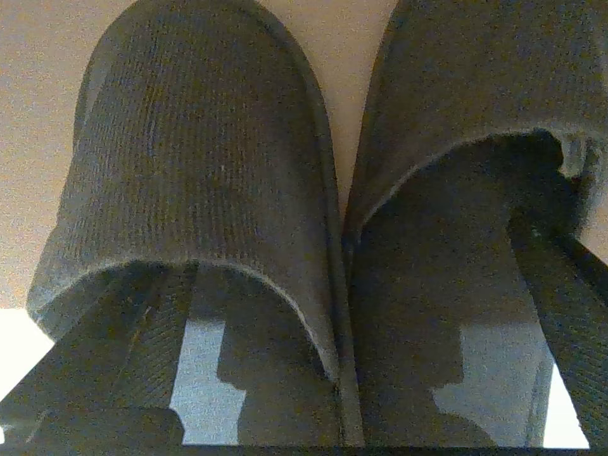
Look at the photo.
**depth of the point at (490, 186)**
approximately 168 millimeters

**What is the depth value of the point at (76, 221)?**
approximately 109 millimeters

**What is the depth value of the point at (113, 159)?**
approximately 116 millimeters

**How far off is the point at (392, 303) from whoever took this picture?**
approximately 164 millimeters

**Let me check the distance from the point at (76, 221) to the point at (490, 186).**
approximately 151 millimeters

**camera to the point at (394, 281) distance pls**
approximately 166 millimeters

